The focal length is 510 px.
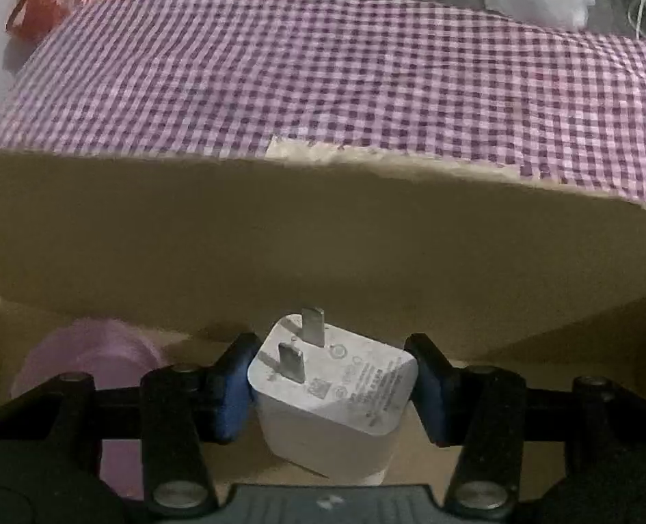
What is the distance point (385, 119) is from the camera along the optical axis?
9.09 inches

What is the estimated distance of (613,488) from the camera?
5.5 centimetres

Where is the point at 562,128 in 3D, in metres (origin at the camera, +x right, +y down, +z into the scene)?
(0.118, -0.065, 0.227)

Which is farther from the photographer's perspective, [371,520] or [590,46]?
[590,46]

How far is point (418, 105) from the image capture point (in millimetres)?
235

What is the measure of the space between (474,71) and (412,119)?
54mm

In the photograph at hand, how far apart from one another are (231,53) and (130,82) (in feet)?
0.191

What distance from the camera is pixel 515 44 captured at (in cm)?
26.0

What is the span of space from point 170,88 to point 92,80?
55 mm

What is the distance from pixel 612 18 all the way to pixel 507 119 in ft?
3.733

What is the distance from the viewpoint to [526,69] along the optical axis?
249 mm

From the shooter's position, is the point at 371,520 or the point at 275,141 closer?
the point at 371,520

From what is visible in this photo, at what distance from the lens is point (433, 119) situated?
230mm

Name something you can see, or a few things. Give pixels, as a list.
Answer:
- white square two-pin plug charger [335, 406]
- open brown cardboard box [202, 245]

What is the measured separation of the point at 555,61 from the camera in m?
0.252

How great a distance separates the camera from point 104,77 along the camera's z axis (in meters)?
0.261

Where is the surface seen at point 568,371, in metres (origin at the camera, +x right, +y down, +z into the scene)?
(0.089, 0.041, 0.168)

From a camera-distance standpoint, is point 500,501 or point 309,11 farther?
point 309,11
